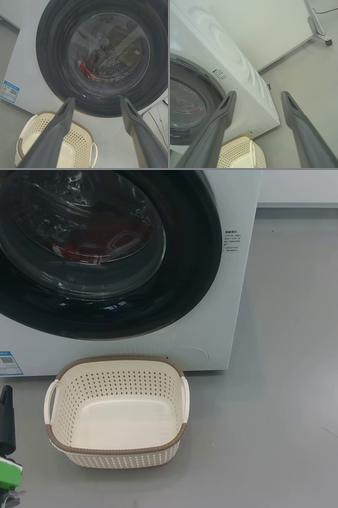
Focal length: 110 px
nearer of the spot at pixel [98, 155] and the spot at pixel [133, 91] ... The spot at pixel [133, 91]
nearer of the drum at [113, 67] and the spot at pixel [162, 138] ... The drum at [113, 67]
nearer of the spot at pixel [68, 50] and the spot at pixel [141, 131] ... The spot at pixel [141, 131]
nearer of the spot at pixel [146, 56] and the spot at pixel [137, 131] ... The spot at pixel [137, 131]
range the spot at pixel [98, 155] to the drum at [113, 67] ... 507 millimeters
